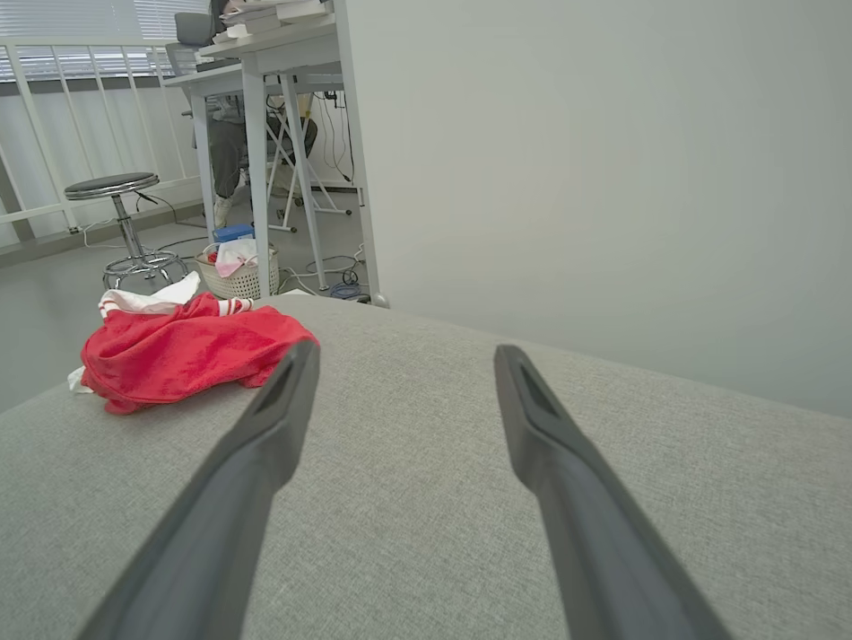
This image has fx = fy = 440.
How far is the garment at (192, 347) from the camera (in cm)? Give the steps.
Real span ~ 19.0 cm
Edge pixels: (85, 369), (301, 325)
Span in pixels = sqrt((301 - 85)**2 + (369 - 325)**2) = 220 px
Distance = focal length * real span / span in pixels = 440 * 19.0 / 220 = 38.0 cm
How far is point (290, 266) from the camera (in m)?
1.942
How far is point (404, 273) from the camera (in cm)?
83.7
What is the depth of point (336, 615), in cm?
21.6
